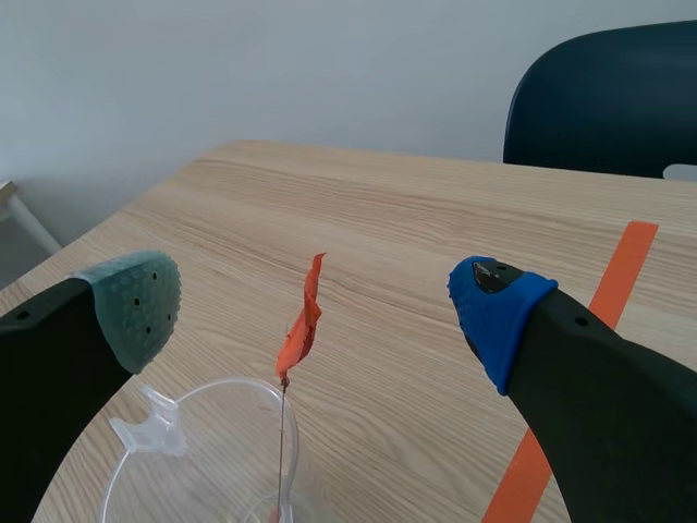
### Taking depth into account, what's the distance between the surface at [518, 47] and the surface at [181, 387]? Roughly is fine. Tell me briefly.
92 cm

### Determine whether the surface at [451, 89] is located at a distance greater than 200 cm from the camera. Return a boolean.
False

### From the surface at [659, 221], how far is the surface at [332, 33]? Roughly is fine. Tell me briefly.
roughly 73 cm

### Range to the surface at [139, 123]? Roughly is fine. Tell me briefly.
Maybe 95 cm.

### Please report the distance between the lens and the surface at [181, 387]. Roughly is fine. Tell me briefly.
35 cm.

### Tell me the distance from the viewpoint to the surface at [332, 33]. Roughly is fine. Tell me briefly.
About 86 cm.

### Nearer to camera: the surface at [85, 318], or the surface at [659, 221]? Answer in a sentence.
The surface at [85, 318] is closer to the camera.

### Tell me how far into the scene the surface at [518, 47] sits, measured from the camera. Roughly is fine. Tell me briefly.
Approximately 89 cm.

